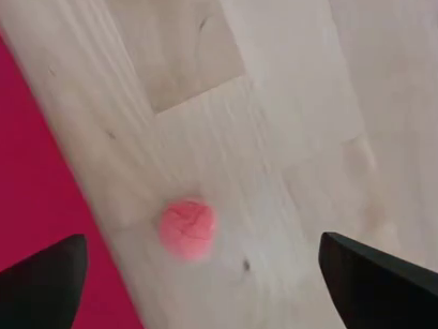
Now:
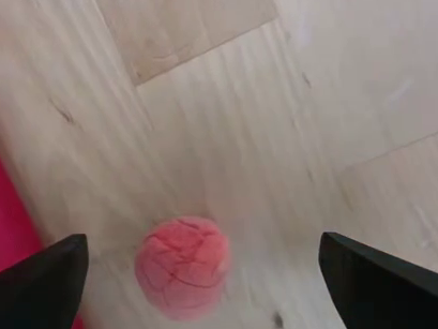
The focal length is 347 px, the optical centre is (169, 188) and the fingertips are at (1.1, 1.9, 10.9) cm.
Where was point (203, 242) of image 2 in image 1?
[200, 212]
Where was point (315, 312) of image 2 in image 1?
[270, 259]
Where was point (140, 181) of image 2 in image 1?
[156, 175]
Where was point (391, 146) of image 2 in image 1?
[313, 152]
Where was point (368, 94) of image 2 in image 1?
[300, 122]
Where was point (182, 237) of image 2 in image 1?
[188, 209]
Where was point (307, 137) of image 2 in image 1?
[264, 149]
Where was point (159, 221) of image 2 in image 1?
[168, 200]
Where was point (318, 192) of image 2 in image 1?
[271, 182]
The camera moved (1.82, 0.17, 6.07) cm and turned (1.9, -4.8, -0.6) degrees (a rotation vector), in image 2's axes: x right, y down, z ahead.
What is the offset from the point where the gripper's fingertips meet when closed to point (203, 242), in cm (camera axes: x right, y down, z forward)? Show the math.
Match in image 1: (200, 212)
Lens distortion: small
With the camera's turn undone = (200, 212) rotated by (-1.9, 4.8, 0.6) degrees = (229, 224)
Parallax in x = 229 − 203 = 26 px
Pixels from centre = 229 − 169 = 60 px
Depth = (focal length × move right − pixels from centre × move ahead) / parallax = (347 × 1.82 − 60 × 6.07) / 26 = (631.54 − 364.2) / 26 = 267.34 / 26 = 10.3 cm
Right of the camera = (x − centre x) × depth / focal length = (203 − 169) × 10.3 / 347 = 1.0 cm
Down from the camera = (y − centre y) × depth / focal length = (242 − 188) × 10.3 / 347 = 1.6 cm
From the fingertips = (right, down, depth) − fingertips = (1.0, 1.6, 10.3) − (1.1, 1.9, 10.9) = (-0.1, -0.3, -0.6) cm
Between the fingers? yes
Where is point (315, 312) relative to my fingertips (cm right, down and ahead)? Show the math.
Match in image 1: (270, 259)
Lens distortion: small
With the camera's turn undone = (270, 259) rotated by (-1.9, 4.8, 0.6) degrees = (302, 275)
Parallax in y = 275 − 312 = -37 px
Pixels from centre = 275 − 188 = 87 px
Depth = (focal length × move down − pixels from centre × move ahead) / parallax = (347 × 0.17 − 87 × 6.07) / (-37) = (58.99 − 528.09) / (-37) = -469.1 / (-37) = 12.7 cm
Right of the camera = (x − centre x) × depth / focal length = (315 − 169) × 12.7 / 347 = 5.3 cm
Down from the camera = (y − centre y) × depth / focal length = (312 − 188) × 12.7 / 347 = 4.5 cm
From the fingertips = (right, down, depth) − fingertips = (5.3, 4.5, 12.7) − (1.1, 1.9, 10.9) = (4.2, 2.6, 1.8) cm
Between the fingers? no
